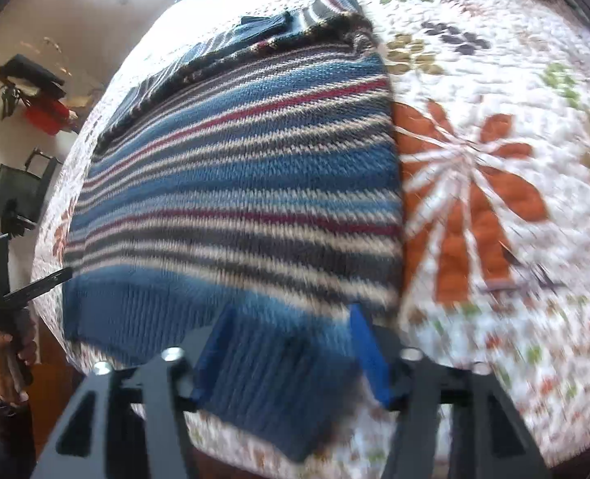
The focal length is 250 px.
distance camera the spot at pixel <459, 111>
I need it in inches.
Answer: 5.5
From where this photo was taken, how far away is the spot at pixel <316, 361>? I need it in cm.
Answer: 13.8
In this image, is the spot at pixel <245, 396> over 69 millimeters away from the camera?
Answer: yes
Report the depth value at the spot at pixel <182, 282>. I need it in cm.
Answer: 19.3
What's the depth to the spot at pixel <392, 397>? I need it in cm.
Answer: 5.9
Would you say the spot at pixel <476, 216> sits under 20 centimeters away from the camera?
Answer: yes
